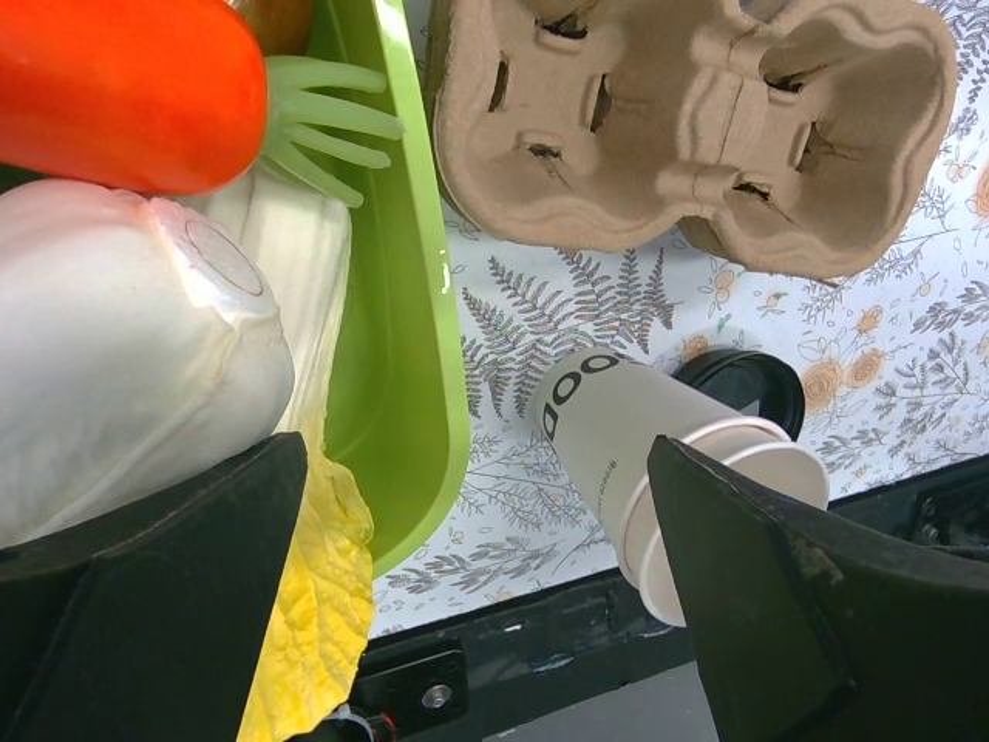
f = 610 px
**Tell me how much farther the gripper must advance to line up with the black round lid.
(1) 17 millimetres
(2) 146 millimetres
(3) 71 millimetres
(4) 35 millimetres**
2

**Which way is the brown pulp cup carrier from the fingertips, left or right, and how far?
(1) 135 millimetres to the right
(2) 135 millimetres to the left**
1

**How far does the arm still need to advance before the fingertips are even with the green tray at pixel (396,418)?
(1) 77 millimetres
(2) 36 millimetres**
1

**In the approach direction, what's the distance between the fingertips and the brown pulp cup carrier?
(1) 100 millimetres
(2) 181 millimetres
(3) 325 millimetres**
2

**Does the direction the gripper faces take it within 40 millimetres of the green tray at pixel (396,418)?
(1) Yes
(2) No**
2

